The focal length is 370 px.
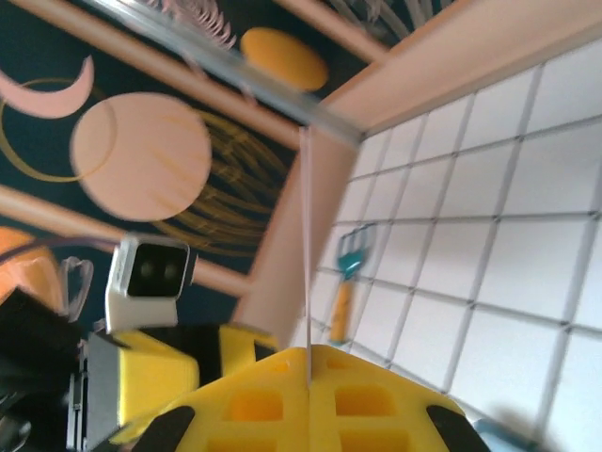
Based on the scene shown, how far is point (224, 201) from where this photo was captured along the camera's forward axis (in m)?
0.786

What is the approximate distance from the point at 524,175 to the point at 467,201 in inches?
2.98

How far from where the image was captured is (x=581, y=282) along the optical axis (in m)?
0.308

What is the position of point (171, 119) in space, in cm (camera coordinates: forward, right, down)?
(74.9, -26.1, -22.4)

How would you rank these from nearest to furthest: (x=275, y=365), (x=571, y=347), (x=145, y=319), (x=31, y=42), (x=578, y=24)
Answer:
1. (x=275, y=365)
2. (x=145, y=319)
3. (x=571, y=347)
4. (x=578, y=24)
5. (x=31, y=42)

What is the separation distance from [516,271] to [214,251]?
57.1 cm

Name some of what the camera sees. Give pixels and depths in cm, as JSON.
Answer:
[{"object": "orange handle", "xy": [346, 282], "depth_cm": 62.1}]

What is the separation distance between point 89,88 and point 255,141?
32.9 centimetres

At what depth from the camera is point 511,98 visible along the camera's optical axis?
18.19 inches

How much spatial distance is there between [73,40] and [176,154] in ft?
0.888

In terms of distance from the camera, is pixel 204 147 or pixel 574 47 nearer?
pixel 574 47

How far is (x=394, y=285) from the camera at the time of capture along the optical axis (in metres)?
0.528

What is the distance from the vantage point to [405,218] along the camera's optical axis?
0.566 m

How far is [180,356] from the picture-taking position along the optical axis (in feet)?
0.620

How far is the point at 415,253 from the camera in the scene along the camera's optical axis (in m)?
0.515

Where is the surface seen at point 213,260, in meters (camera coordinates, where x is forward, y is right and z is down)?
(0.778, -0.181, 0.063)

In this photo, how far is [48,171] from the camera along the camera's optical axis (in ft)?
2.202

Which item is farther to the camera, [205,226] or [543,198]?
[205,226]
